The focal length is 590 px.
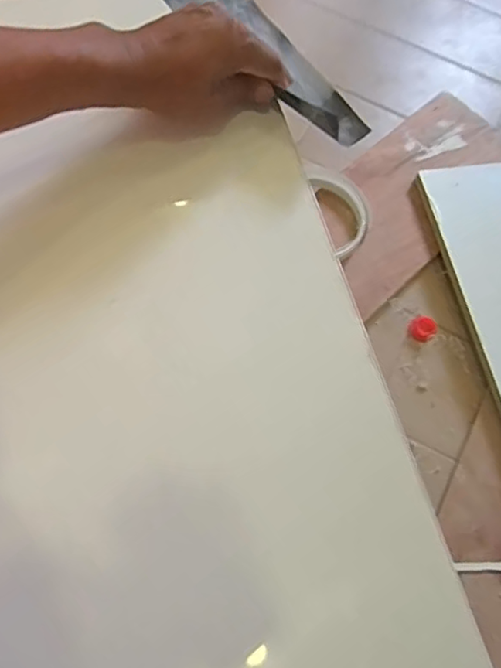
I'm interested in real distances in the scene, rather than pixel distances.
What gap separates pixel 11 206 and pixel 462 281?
806 millimetres

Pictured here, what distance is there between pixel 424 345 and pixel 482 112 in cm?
56.2

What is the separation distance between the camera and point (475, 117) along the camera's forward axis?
1.16m

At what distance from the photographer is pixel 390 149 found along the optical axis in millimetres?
1095

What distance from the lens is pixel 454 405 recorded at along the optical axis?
0.93 meters

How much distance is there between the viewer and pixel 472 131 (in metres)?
1.15

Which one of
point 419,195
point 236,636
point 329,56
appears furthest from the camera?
point 329,56

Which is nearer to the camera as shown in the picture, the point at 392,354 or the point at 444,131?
the point at 392,354

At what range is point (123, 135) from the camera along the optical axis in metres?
0.48

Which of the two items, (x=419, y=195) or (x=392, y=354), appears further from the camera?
(x=419, y=195)

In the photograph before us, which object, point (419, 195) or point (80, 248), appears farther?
point (419, 195)

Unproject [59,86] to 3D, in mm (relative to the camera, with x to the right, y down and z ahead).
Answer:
(-123, -159, 379)

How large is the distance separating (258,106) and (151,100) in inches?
3.97

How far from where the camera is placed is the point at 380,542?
378mm

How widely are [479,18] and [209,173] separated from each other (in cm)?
116.9

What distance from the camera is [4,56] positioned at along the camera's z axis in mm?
353

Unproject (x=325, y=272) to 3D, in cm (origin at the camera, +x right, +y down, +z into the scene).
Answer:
(5.5, -4.5, 43.3)

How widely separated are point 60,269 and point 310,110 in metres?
0.23

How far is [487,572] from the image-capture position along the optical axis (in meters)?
0.82

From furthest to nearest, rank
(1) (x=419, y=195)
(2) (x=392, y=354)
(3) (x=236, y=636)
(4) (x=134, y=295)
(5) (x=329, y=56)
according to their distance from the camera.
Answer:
(5) (x=329, y=56), (1) (x=419, y=195), (2) (x=392, y=354), (4) (x=134, y=295), (3) (x=236, y=636)

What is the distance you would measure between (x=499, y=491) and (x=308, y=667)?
0.60m

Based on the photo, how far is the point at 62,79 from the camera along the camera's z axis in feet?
1.23

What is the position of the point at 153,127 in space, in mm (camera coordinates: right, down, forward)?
(-79, -168, 479)
